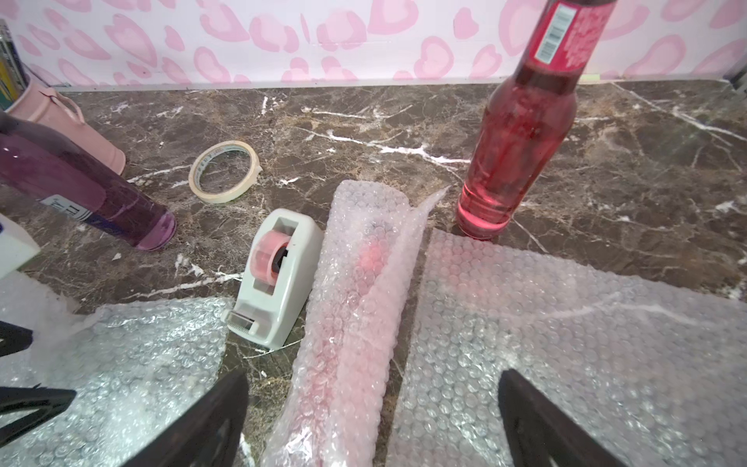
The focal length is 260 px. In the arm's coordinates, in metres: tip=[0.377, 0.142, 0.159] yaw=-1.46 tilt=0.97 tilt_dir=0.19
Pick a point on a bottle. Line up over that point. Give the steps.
Bottle: pixel (530, 111)
Where the gripper would land: (393, 385)
Error right in the picture ≈ 0.093 m
Error up in the picture ≈ 0.133 m
Picture right, in the arm's axes = (cos(yaw), sin(yaw)) = (cos(-1.46), sin(-1.46)) = (0.111, -0.994)
Picture up, in the arm's axes = (-sin(yaw), cos(yaw)) = (0.994, 0.111)
Move = error right · picture right + error up · picture up = 0.093 · (0.111, -0.994) + 0.133 · (0.994, 0.111) = (0.143, -0.078) m
New position = tip + move = (0.377, 0.142) + (0.143, -0.078) = (0.520, 0.064) m
Distance to move = √(0.143² + (-0.078)²) = 0.163 m
Already lined up (within 0.02 m)? 0.163 ≥ 0.02, so no
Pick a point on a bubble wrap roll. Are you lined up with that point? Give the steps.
Bubble wrap roll: pixel (325, 430)
Where the gripper would land: (393, 385)
Error right in the picture ≈ -0.039 m
Error up in the picture ≈ -0.024 m
Picture right, in the arm's axes = (cos(yaw), sin(yaw)) = (cos(-1.46), sin(-1.46)) = (0.111, -0.994)
Picture up, in the arm's axes = (-sin(yaw), cos(yaw)) = (0.994, 0.111)
Move = error right · picture right + error up · picture up = -0.039 · (0.111, -0.994) + (-0.024) · (0.994, 0.111) = (-0.028, 0.036) m
New position = tip + move = (0.377, 0.142) + (-0.028, 0.036) = (0.349, 0.178) m
Distance to move = √((-0.028)² + 0.036²) = 0.046 m
Lined up (within 0.02 m)? 0.046 ≥ 0.02, so no
